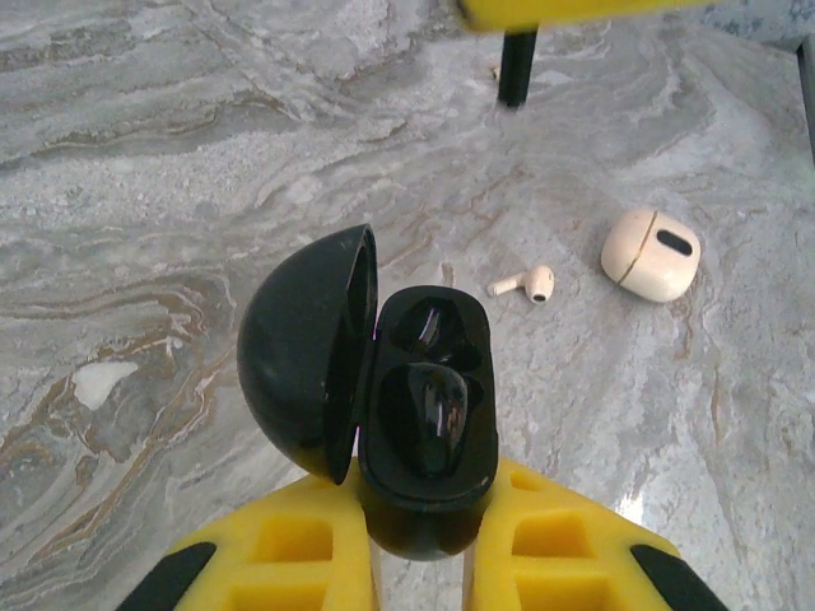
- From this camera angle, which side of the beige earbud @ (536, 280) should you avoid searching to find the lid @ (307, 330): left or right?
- Right
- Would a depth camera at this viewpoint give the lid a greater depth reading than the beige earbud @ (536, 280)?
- No
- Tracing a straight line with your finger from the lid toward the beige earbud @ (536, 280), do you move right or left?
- Right
